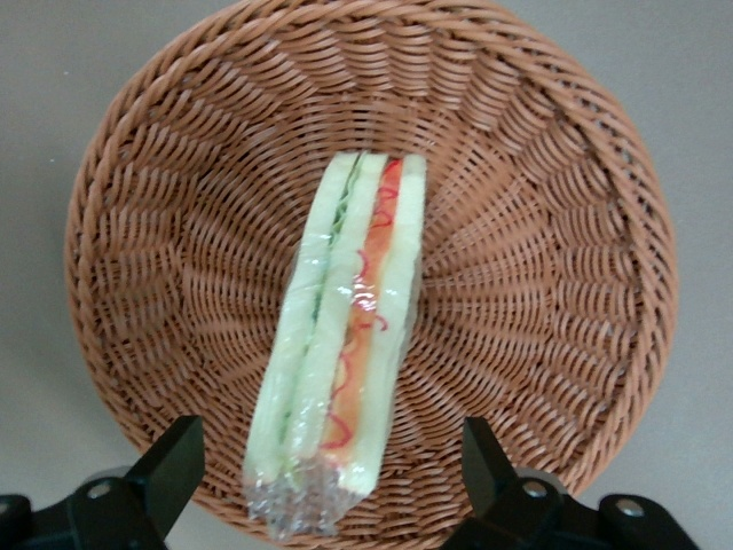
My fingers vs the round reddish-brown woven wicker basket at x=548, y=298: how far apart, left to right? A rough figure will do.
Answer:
Right: 4 in.
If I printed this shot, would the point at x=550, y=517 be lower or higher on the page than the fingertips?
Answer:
Lower.
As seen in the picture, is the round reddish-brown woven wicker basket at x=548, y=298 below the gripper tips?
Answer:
No.
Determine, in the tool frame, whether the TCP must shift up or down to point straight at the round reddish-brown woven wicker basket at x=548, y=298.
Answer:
Up.
